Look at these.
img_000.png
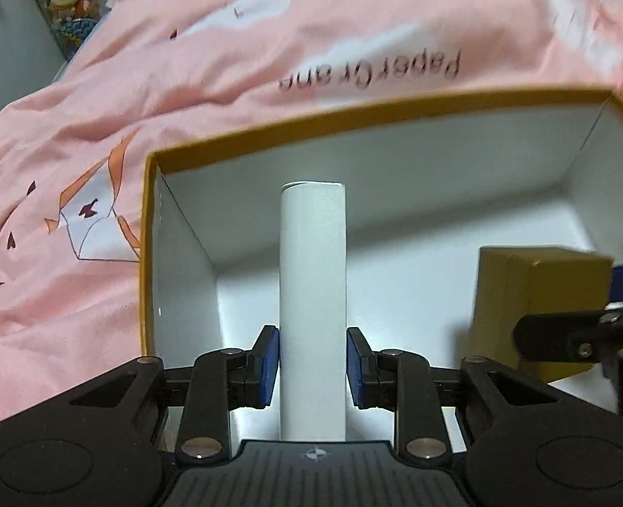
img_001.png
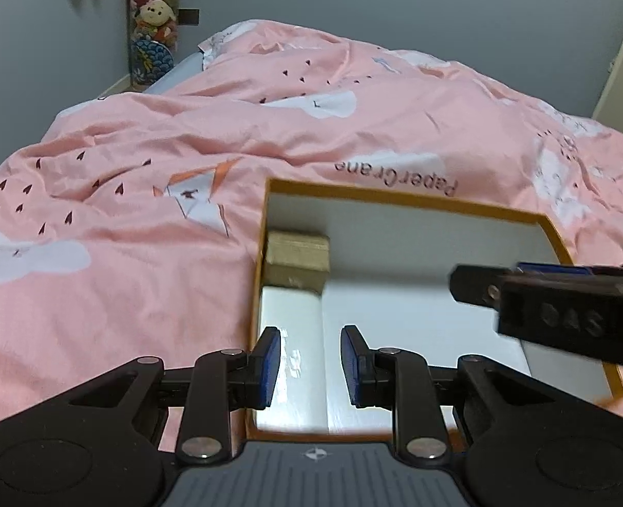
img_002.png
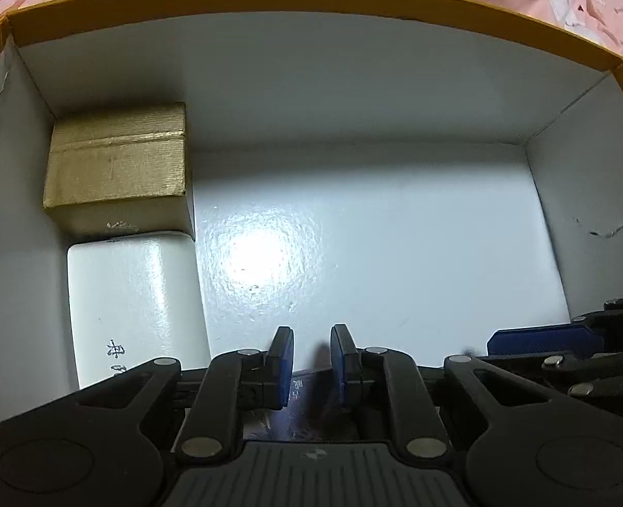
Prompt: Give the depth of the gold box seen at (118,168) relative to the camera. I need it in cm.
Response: Approximately 12.9 centimetres.

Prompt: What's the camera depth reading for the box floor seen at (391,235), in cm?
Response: Maybe 21.0 centimetres.

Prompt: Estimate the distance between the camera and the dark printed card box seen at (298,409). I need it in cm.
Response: That's 15.3 centimetres.

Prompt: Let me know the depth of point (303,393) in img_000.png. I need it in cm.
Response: The camera is 13.8 centimetres from point (303,393) in img_000.png.

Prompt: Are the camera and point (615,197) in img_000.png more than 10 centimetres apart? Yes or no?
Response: yes

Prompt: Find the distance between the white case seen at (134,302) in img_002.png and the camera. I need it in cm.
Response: It's about 14.6 centimetres away.

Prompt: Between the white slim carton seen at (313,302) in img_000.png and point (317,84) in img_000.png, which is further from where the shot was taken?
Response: Point (317,84) in img_000.png is more distant.

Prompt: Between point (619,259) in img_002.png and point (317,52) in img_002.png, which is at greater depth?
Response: Point (619,259) in img_002.png, by depth.

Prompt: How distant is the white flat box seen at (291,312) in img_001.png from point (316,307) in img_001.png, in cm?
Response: It comes to 2.6 centimetres.

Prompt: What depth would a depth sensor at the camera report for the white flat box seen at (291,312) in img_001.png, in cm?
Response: Approximately 34.2 centimetres.

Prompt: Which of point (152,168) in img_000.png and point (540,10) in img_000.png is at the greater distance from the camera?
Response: Farther: point (540,10) in img_000.png

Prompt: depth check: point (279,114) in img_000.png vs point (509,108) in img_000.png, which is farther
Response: Point (279,114) in img_000.png.

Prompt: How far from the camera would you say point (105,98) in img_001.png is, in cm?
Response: Roughly 47.9 centimetres.

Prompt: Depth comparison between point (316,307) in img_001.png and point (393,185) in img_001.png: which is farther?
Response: That's point (393,185) in img_001.png.

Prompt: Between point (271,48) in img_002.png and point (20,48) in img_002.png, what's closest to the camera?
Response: That's point (20,48) in img_002.png.

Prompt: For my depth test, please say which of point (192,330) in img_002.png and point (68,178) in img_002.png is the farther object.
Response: The more distant is point (192,330) in img_002.png.

